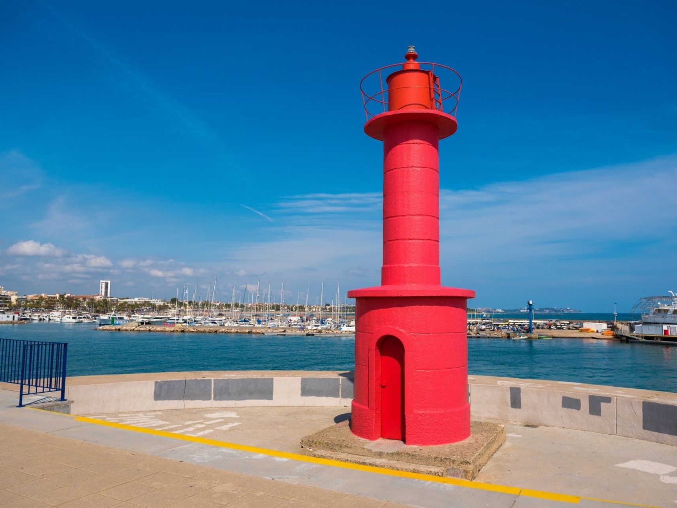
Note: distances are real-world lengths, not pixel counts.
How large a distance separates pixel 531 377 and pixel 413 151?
130 feet

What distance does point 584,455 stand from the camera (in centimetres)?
723

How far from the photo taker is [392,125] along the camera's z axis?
808 centimetres

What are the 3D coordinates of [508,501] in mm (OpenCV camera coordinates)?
(1612, 2351, 4509)

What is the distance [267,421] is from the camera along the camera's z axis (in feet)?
30.5

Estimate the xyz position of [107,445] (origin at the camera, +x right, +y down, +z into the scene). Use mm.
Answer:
(-2958, 2456, 6105)

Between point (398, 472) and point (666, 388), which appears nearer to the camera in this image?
point (398, 472)

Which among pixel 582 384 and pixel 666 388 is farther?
pixel 666 388

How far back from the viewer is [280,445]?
24.7 ft

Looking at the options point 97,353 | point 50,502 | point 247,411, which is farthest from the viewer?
point 97,353

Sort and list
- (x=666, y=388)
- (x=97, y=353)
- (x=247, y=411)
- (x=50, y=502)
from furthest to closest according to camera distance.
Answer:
(x=97, y=353)
(x=666, y=388)
(x=247, y=411)
(x=50, y=502)

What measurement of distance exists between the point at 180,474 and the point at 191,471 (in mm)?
126

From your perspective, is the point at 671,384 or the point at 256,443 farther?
the point at 671,384

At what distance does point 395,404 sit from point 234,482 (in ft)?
11.0

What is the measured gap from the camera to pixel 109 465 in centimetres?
535

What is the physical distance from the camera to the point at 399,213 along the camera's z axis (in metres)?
7.88

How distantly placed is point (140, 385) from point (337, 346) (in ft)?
192

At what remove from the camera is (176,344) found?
70.7 m

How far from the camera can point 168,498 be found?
446 centimetres

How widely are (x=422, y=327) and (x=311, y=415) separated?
12.6 feet

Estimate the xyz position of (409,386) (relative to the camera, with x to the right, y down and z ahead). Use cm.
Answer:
(110, 204, 730)

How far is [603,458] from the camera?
7.06 m

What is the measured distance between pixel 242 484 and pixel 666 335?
85198 mm
